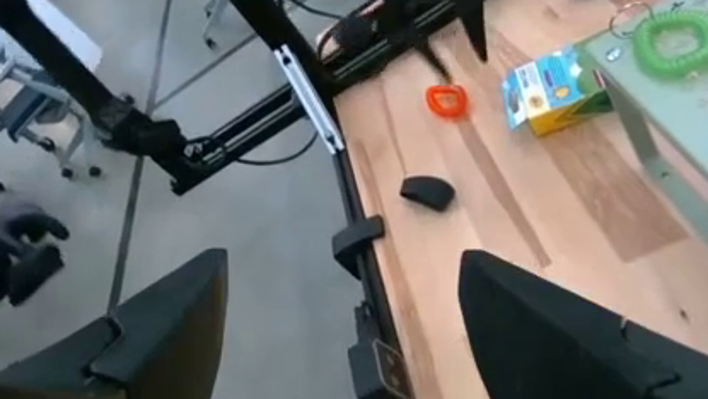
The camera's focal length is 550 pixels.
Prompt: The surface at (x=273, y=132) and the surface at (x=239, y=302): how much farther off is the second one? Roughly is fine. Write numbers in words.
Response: One hundred fourteen centimetres.

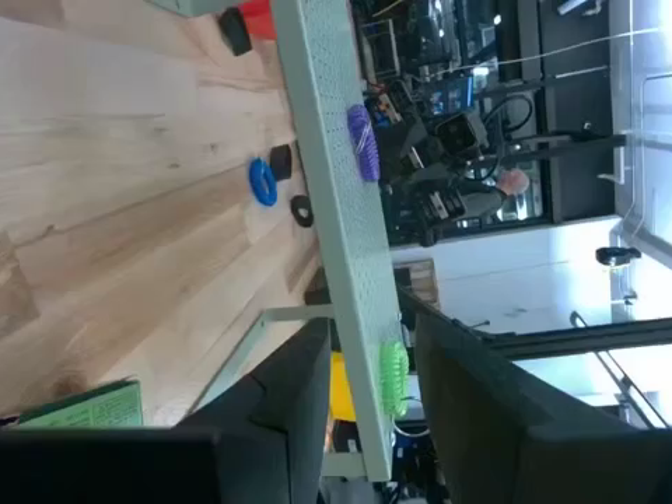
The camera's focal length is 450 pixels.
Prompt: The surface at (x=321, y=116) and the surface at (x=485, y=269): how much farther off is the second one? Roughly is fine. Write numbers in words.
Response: Three hundred nine centimetres.

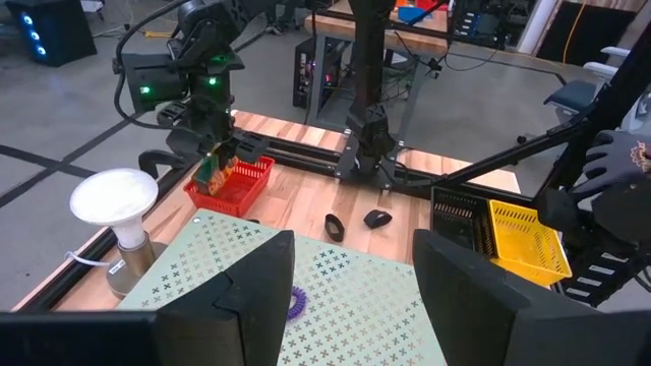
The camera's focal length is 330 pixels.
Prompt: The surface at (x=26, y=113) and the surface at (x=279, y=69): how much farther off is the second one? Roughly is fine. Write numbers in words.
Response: Ninety-eight centimetres.

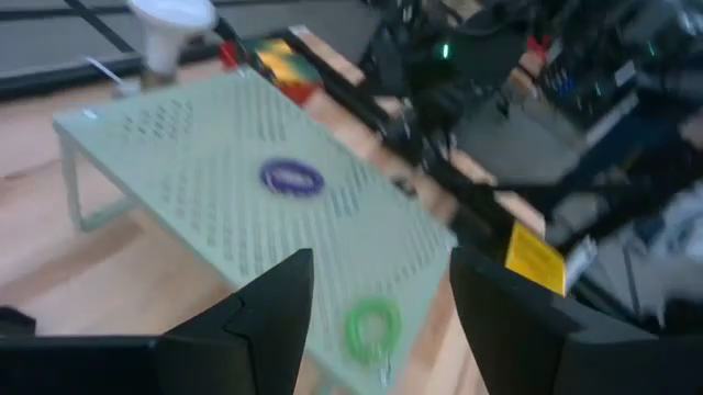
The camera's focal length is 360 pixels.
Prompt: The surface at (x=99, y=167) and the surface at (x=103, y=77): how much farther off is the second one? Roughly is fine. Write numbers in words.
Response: Twenty-one centimetres.

